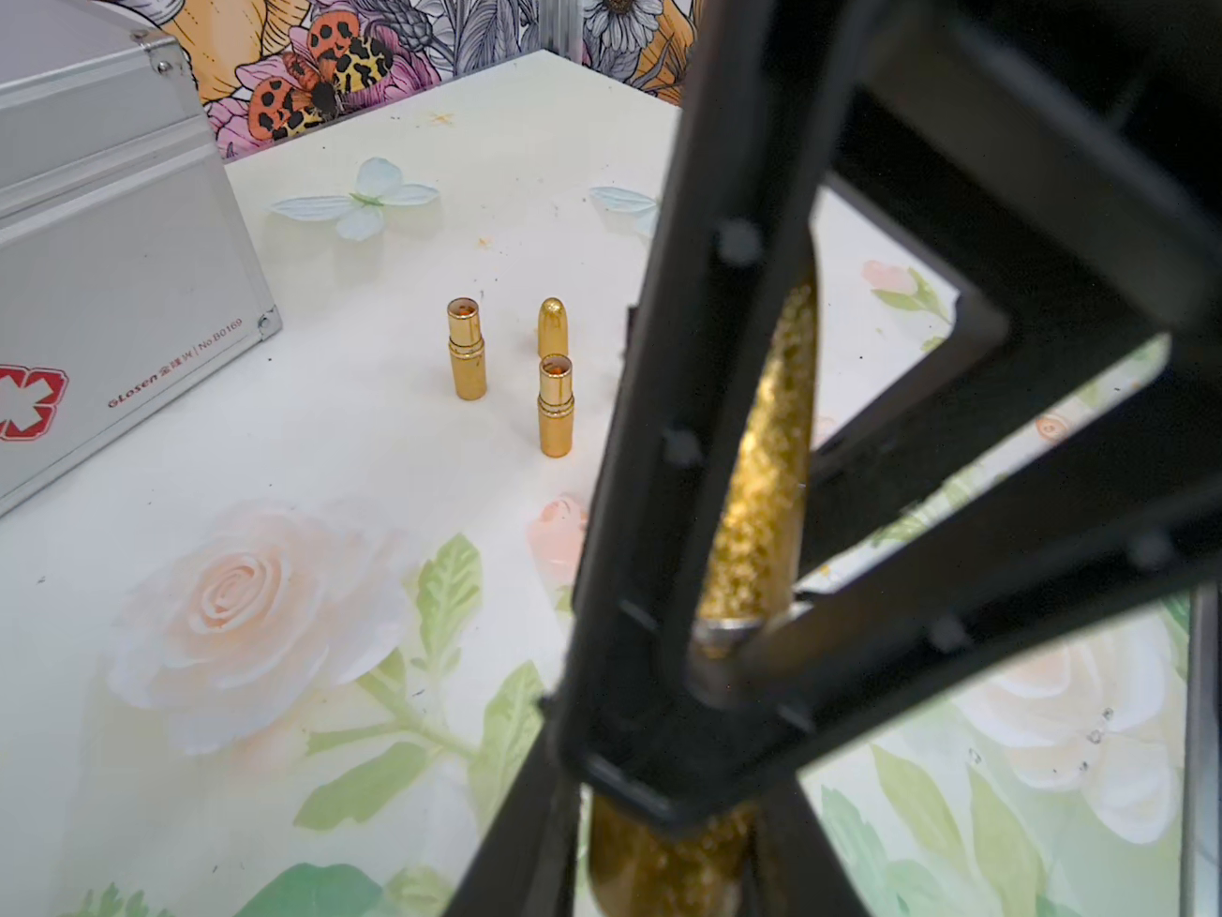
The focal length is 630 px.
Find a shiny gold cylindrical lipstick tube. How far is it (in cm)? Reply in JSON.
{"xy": [463, 311], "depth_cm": 34.9}
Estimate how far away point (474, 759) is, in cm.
25.3
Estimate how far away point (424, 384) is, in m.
0.384
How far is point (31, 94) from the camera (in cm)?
24.8
